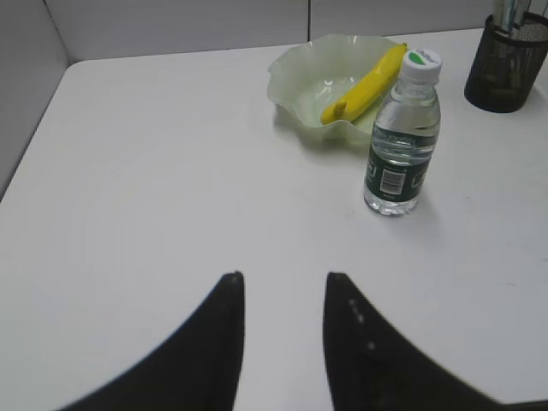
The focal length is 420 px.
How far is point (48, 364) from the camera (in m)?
0.36
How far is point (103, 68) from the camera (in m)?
0.68
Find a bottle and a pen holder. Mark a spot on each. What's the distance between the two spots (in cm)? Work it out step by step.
Bottle: at (406, 128), depth ~ 36.5 cm
Pen holder: at (507, 64), depth ~ 51.3 cm
Gap across the image ~ 19.4 cm
Depth gap = 51.3 - 36.5 = 14.8 cm
Total distance = sqrt(gap across the image**2 + depth gap**2) = sqrt(19.4**2 + 14.8**2) = 24.4 cm
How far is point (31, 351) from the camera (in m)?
0.36
